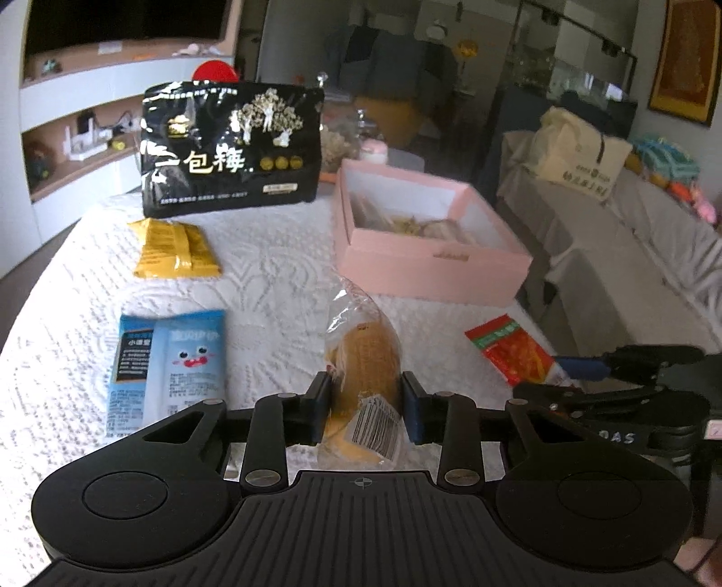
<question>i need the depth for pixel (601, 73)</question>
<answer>Approx. 1962mm.</answer>
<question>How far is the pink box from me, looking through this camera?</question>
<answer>Approx. 314mm.</answer>
